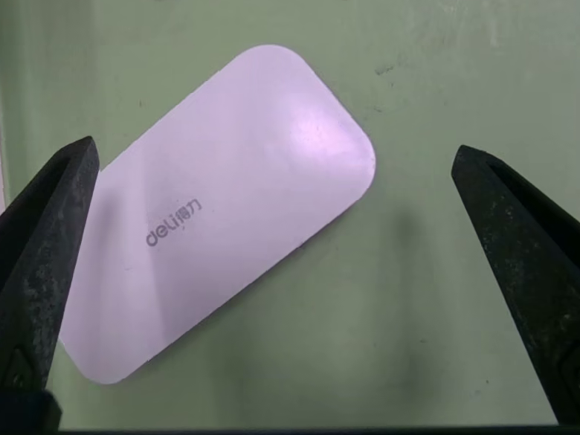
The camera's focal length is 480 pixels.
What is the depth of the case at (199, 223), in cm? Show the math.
Actual size ≈ 6.0 cm
Edges: (134, 141), (248, 285)
Size in pixels = √((248 - 134)² + (285 - 141)²) = 184 px
Depth = focal length × actual size / size in pixels = 480 × 6.0 / 184 = 15.7 cm
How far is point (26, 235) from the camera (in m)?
0.09
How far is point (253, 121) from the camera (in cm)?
15.3
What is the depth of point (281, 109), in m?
0.15
